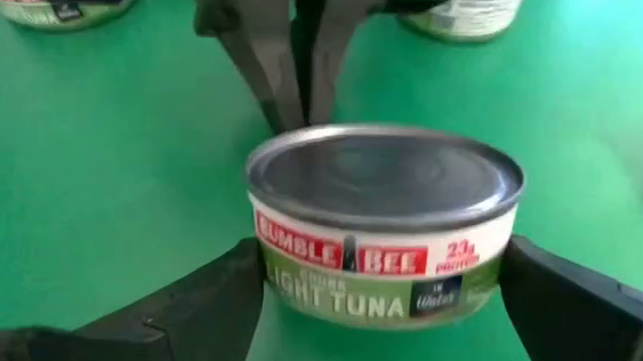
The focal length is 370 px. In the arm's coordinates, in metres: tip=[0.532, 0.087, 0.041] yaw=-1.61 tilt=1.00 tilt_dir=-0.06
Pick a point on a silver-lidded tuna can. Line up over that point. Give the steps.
Silver-lidded tuna can: at (385, 222)
Spot straight below the gripper: (381, 252)
Gap right in the picture ≈ -0.003 m
Gap up in the picture ≈ -0.007 m (measured in the arm's xy plane; from this camera angle, the point appears above the landing spot)
Picture right, in the arm's axes = (cos(yaw), sin(yaw)) = (cos(-1.61), sin(-1.61)) = (-0.039, -0.999)
Picture up, in the arm's axes = (-sin(yaw), cos(yaw)) = (0.999, -0.039)
Move = gap right × picture right + gap up × picture up = -0.003 × (-0.039, -0.999) + (-0.007) × (0.999, -0.039) = (-0.007, 0.003) m
Goal = tip + move = (0.532, 0.087) + (-0.007, 0.003) = (0.525, 0.090) m
Distance to move = √((-0.007)² + 0.003²) = 0.008 m
Lined up before moving (within 0.02 m)? 0.008 < 0.02, so yes
